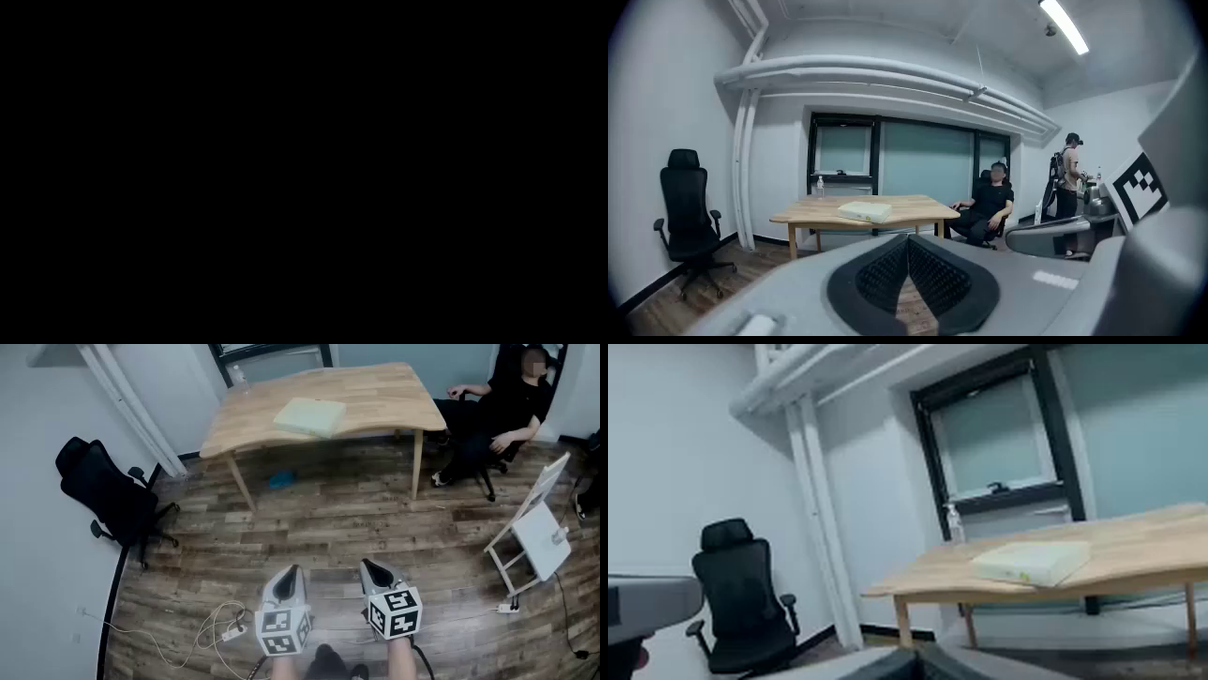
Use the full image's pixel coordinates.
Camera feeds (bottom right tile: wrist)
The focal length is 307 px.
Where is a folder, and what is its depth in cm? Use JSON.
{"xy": [1029, 566], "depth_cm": 85.2}
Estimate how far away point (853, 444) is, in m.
2.214
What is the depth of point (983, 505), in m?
2.071
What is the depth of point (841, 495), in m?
2.346
